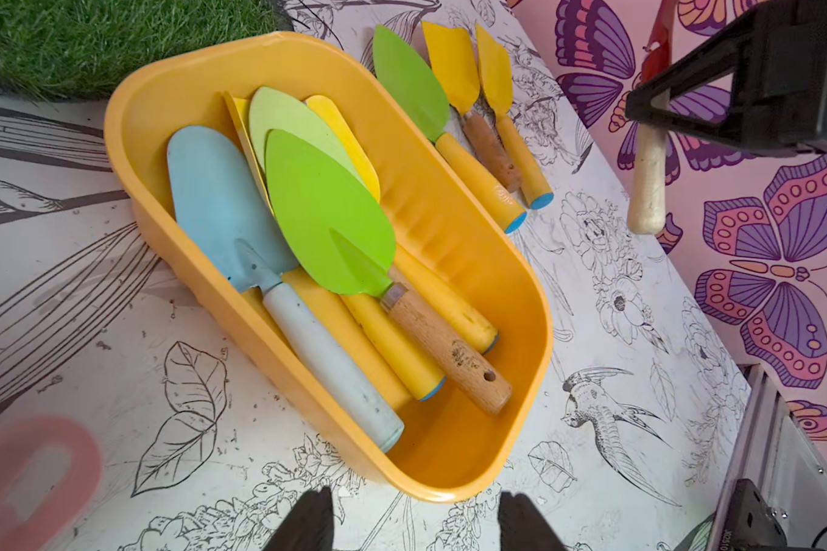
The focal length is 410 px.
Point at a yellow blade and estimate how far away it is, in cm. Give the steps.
Position in the image: (447, 42)
Edges: (445, 27), (464, 114)
Span in pixels = √((464 − 445)² + (114 − 27)²) = 89 px
Real span ≈ 8.9 cm
Distance = focal length × real span ÷ span in pixels = 410 × 8.9 ÷ 89 = 41.0 cm
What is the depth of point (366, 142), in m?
0.282
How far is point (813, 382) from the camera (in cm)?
52.0
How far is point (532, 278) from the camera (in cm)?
27.1
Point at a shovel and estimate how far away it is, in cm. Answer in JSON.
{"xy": [220, 212], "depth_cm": 21.9}
